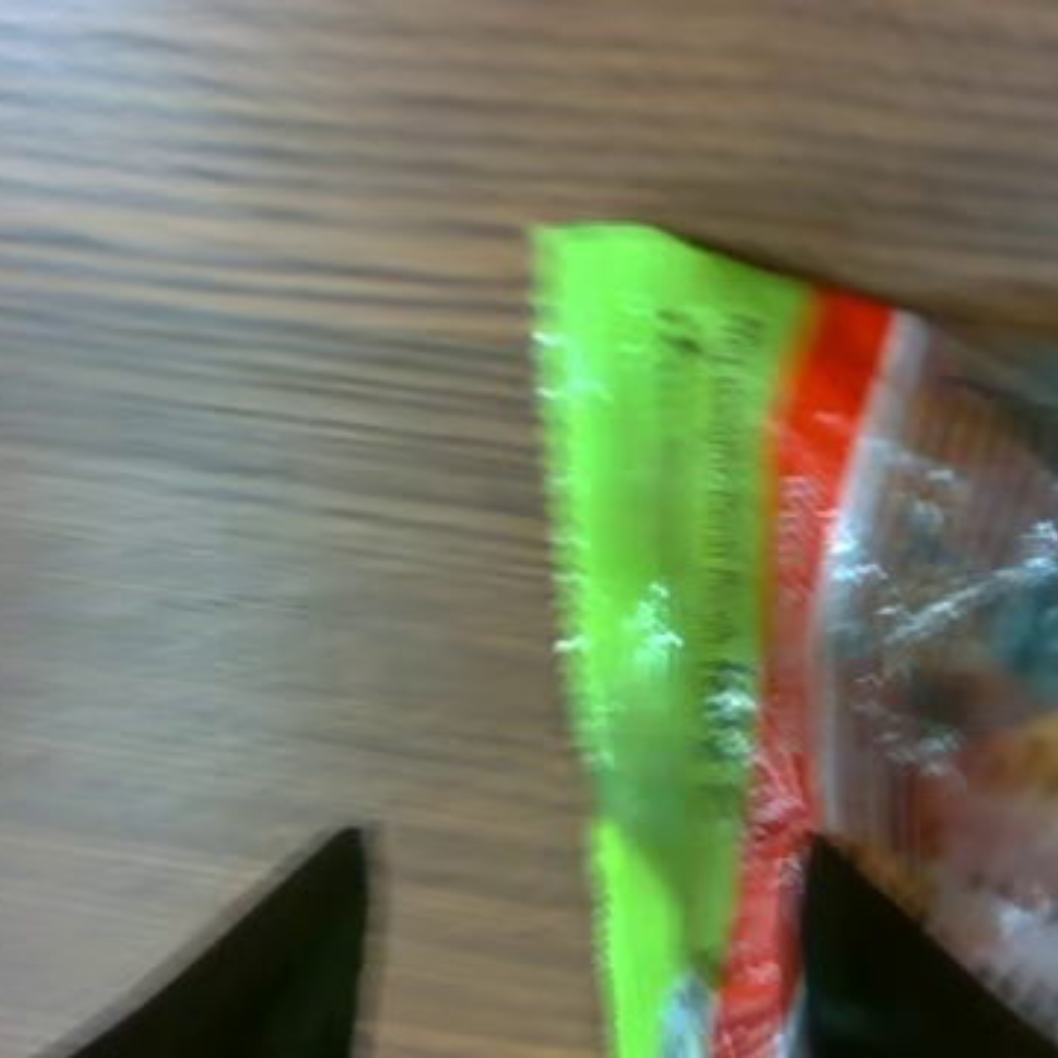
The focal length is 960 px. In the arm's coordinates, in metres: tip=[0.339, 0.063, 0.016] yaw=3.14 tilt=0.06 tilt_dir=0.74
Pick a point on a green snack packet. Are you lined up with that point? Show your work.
Green snack packet: pixel (665, 333)
Where the gripper would land: (591, 700)
Gap right in the image ≈ 0.007 m
Gap up in the image ≈ 0.050 m
Image right, in the arm's axes = (cos(yaw), sin(yaw)) = (cos(3.14), sin(3.14)) = (-1.000, 0.002)
Image up, in the arm's axes = (-sin(yaw), cos(yaw)) = (-0.002, -1.000)
Move = gap right * image right + gap up * image up = 0.007 * (-1.000, 0.002) + 0.050 * (-0.002, -1.000) = (-0.007, -0.050) m
Goal = tip + move = (0.339, 0.063) + (-0.007, -0.050) = (0.332, 0.013) m
Distance to move = sqrt((-0.007)^2 + (-0.050)^2) = 0.050 m
Lined up (within 0.02 m)? 0.050 >= 0.02, so no
